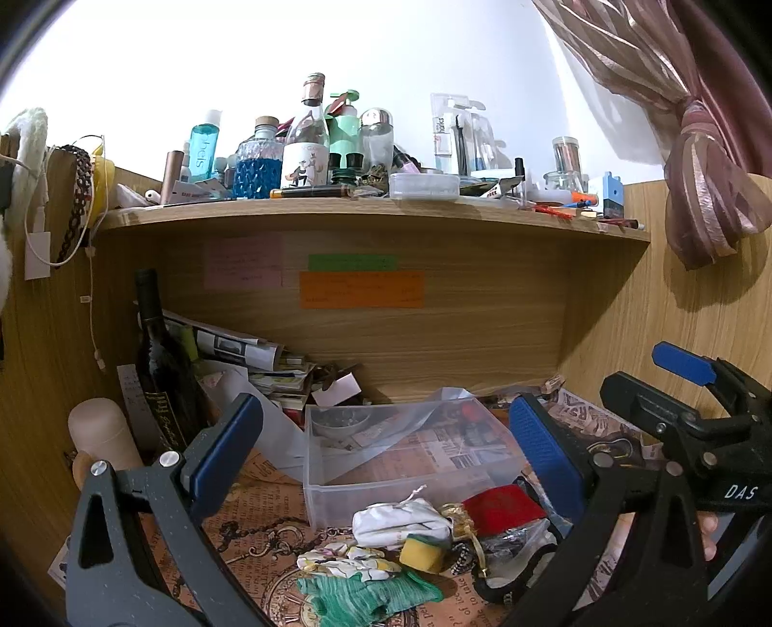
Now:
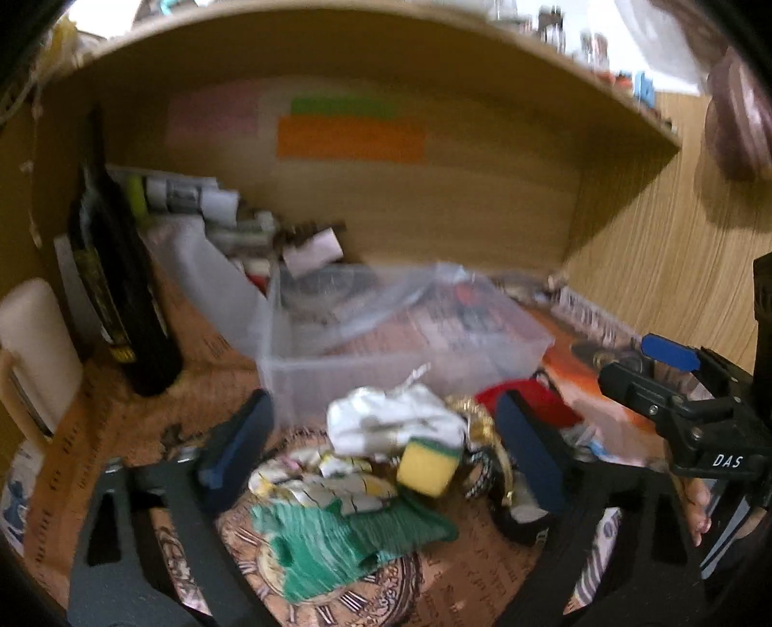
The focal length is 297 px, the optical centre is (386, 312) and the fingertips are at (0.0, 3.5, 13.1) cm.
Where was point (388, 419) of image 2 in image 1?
[395, 523]
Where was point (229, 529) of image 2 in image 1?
[280, 594]
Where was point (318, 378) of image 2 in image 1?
[346, 494]
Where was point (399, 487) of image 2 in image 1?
[402, 566]
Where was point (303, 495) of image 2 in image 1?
[335, 569]
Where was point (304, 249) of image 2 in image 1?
[329, 389]
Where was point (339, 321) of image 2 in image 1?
[361, 446]
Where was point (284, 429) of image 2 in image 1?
[320, 529]
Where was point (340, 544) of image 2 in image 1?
[360, 599]
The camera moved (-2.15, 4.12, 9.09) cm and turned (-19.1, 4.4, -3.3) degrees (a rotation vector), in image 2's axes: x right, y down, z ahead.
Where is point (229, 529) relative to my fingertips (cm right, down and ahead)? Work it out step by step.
Match in image 1: (280, 594)
Lens distortion: too large to triangulate
Depth by eye ≈ 13.3 cm
Right of the camera ≈ -10.1 cm
Down from the camera ≈ 14.1 cm
Offset = (right, down, depth) − fingertips = (-10.1, 14.1, 13.3) − (0.0, 3.5, 13.1) = (-10.1, 10.6, 0.2) cm
Between the fingers? no
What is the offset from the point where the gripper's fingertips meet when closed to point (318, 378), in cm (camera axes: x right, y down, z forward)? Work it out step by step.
Match in image 1: (346, 494)
Lens distortion: too large to triangulate
Depth by eye ≈ 19.4 cm
Right of the camera ≈ -4.6 cm
Down from the camera ≈ 4.5 cm
Offset = (right, down, depth) − fingertips = (-4.6, 4.5, 19.4) − (0.0, 3.5, 13.1) = (-4.6, 1.0, 6.3) cm
Between the fingers? no
